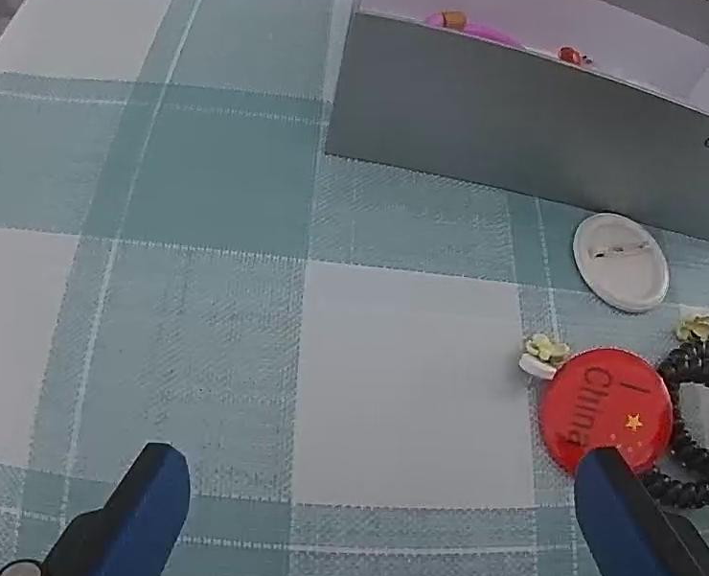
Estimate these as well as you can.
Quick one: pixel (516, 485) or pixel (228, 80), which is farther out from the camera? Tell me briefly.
Pixel (228, 80).
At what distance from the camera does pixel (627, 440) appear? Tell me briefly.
16.0 cm from the camera.
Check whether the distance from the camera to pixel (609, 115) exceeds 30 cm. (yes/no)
No.
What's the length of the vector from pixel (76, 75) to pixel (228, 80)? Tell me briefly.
Just about 6.3 cm.
